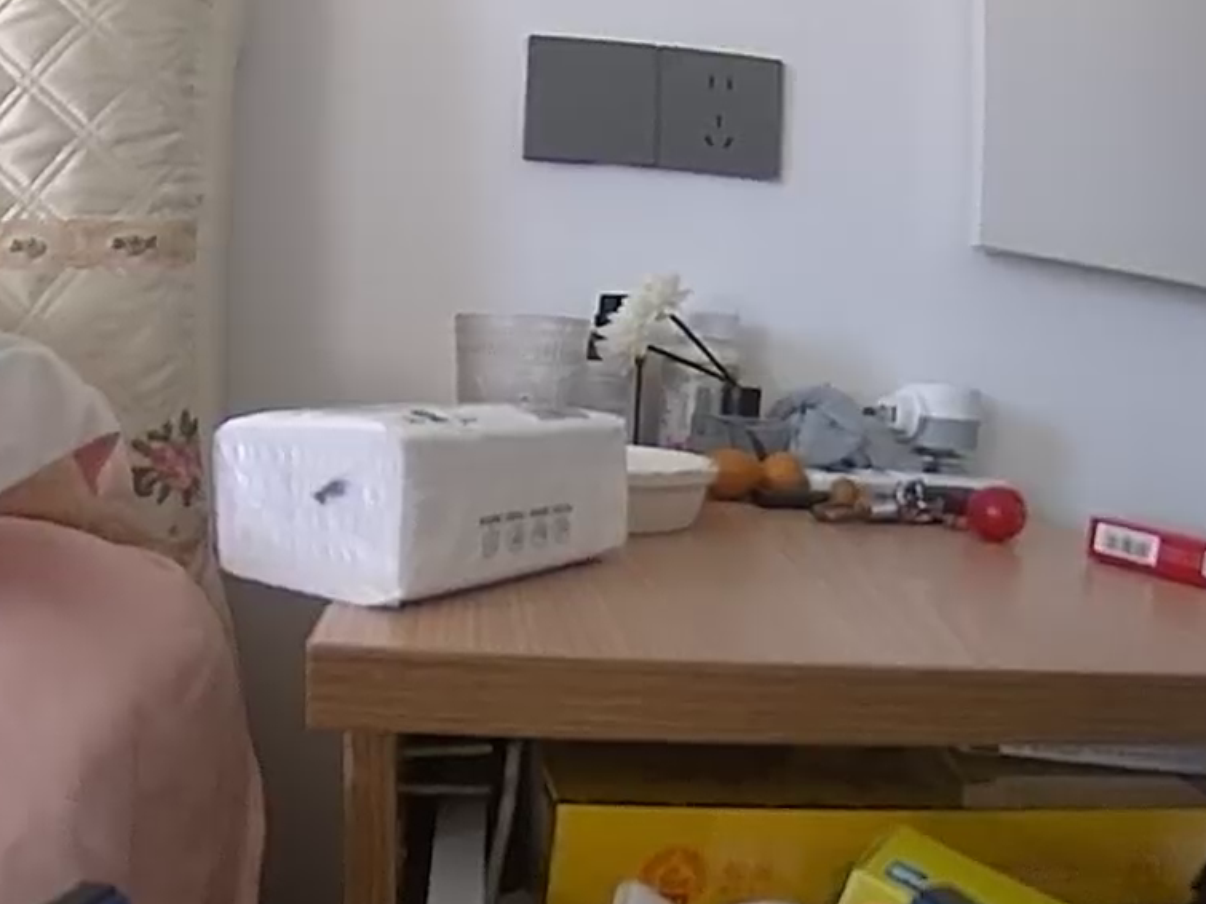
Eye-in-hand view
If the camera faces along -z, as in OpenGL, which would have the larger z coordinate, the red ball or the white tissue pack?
the white tissue pack
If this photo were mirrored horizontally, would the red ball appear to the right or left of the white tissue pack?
left
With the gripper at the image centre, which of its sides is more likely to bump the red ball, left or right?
right
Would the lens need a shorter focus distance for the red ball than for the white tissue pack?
no
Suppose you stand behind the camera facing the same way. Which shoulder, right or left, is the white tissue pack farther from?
right
